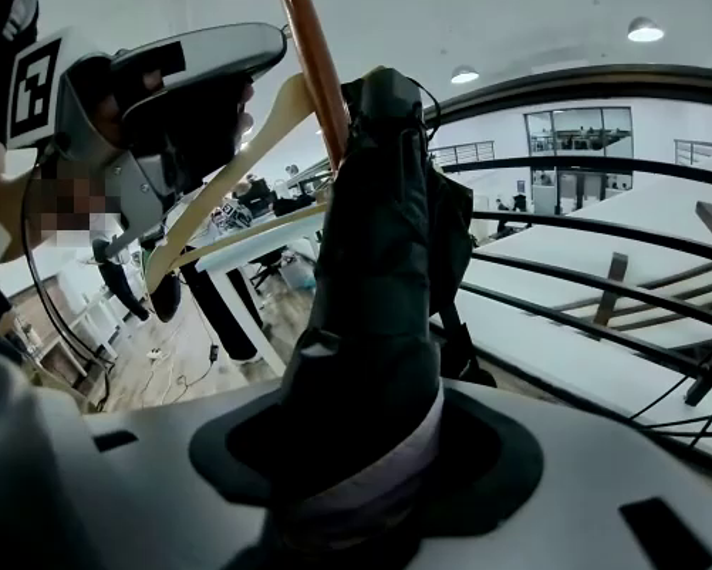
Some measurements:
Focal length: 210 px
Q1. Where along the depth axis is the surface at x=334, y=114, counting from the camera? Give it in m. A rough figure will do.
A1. 0.17 m

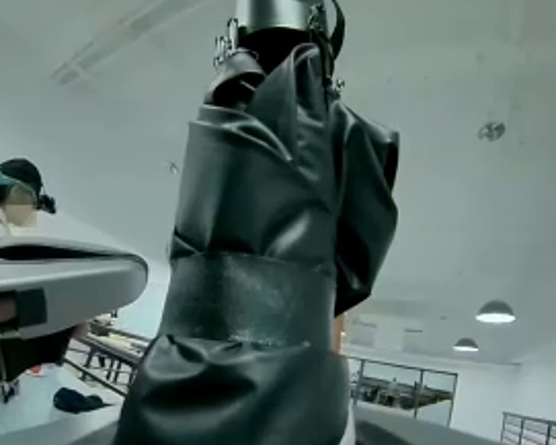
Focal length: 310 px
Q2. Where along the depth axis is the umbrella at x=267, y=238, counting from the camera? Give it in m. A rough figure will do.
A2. 0.08 m

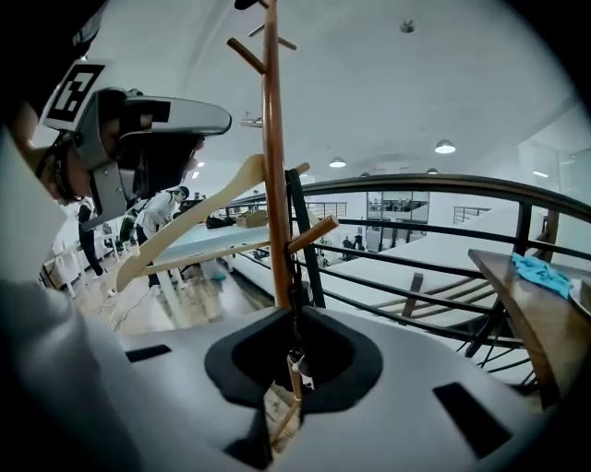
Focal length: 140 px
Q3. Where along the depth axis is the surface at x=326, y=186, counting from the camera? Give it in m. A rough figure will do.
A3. 0.78 m

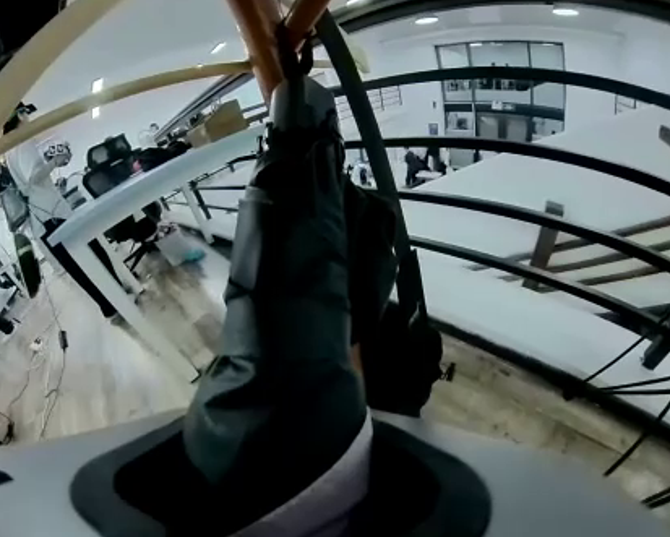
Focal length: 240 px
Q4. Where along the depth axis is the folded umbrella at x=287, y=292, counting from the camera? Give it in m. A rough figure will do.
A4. 0.07 m

